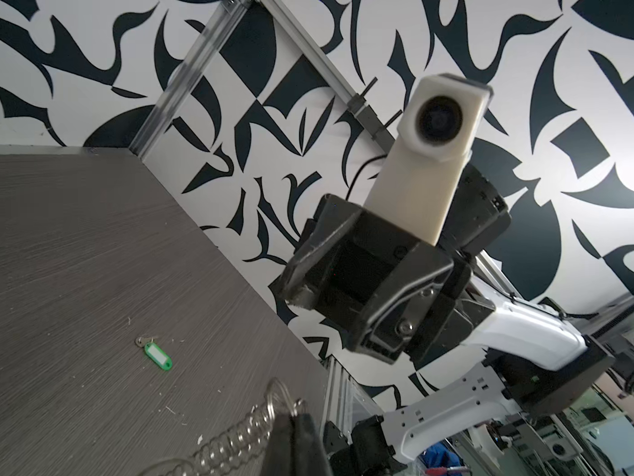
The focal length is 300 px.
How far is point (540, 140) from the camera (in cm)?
59.2
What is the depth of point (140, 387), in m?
0.410
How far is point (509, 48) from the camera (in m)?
0.562
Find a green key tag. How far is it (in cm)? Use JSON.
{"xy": [155, 353], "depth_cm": 45.4}
